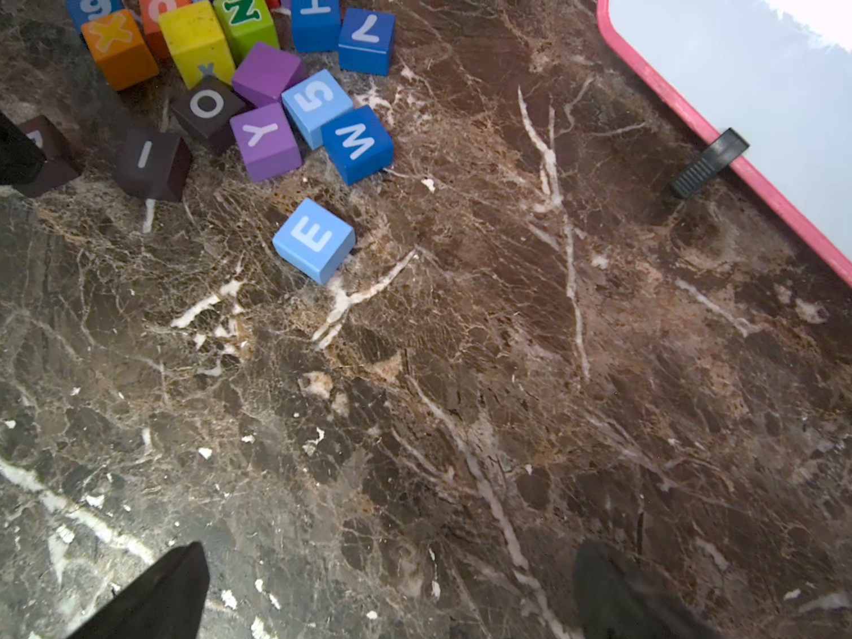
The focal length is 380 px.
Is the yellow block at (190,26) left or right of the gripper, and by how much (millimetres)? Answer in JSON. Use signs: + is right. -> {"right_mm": -106}
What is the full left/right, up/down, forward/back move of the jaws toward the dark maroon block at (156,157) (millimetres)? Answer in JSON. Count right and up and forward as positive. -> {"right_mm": -122, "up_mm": 83, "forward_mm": 159}
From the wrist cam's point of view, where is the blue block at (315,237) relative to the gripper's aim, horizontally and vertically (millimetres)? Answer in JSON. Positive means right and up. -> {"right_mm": -35, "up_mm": 50}
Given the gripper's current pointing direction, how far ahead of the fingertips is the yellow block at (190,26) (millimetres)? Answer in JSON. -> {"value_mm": 192}
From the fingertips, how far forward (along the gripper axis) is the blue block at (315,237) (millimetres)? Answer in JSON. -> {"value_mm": 131}
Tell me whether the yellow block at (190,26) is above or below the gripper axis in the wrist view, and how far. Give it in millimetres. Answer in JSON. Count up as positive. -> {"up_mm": 141}
